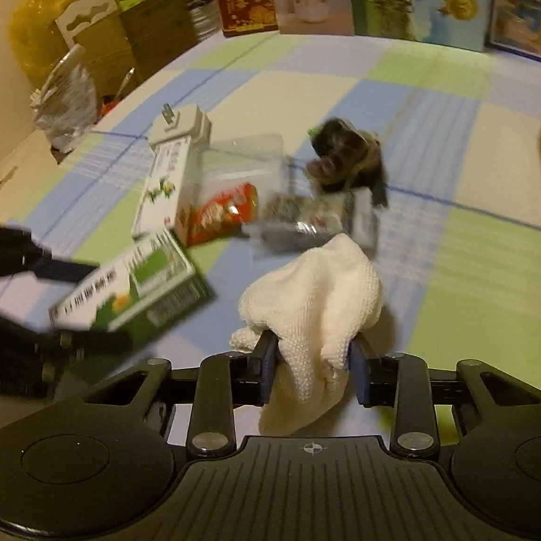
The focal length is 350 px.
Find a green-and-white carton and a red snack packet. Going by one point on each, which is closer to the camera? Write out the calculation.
Green-and-white carton: pixel (153, 283), depth: about 20.9 cm
Red snack packet: pixel (231, 209), depth: about 25.4 cm
Comparison: 20.9 < 25.4
Answer: green-and-white carton
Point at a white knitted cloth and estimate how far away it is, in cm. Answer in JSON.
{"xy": [327, 294], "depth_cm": 14.8}
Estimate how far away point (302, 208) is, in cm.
24.5
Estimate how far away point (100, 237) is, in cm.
28.9
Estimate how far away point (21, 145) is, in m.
1.168
